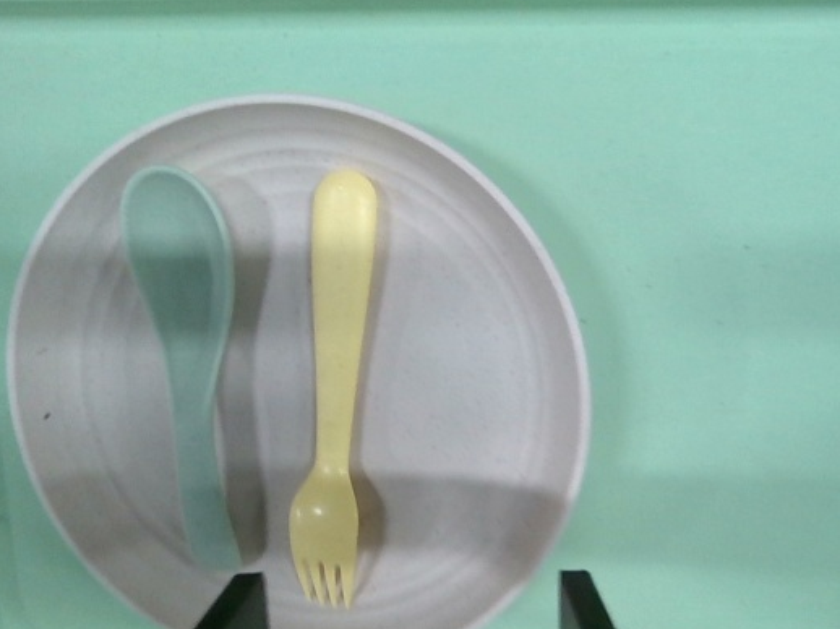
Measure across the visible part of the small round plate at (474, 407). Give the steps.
Physical span ≈ 19.4 cm
Edge pixels: (21, 277), (580, 482)
Span in the image = sqrt((580 - 21)^2 + (482 - 277)^2) = 595 px
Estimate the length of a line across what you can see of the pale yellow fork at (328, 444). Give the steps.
Physical span ≈ 15.8 cm
Edge pixels: (319, 600), (344, 171)
Span in the image = sqrt((344 - 319)^2 + (600 - 171)^2) = 430 px
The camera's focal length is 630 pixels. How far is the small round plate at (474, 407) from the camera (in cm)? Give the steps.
Distance = focal length * physical span / span in the image = 630 * 19.4 / 595 = 20.5 cm
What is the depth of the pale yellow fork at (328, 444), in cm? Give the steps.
Distance = focal length * physical span / span in the image = 630 * 15.8 / 430 = 23.1 cm
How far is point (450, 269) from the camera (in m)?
0.216
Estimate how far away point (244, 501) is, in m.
0.238
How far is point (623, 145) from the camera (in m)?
0.203
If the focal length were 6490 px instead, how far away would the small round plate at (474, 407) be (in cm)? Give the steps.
Distance = focal length * physical span / span in the image = 6490 * 19.4 / 595 = 211.6 cm
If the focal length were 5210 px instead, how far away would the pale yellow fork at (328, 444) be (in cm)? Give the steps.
Distance = focal length * physical span / span in the image = 5210 * 15.8 / 430 = 191.4 cm
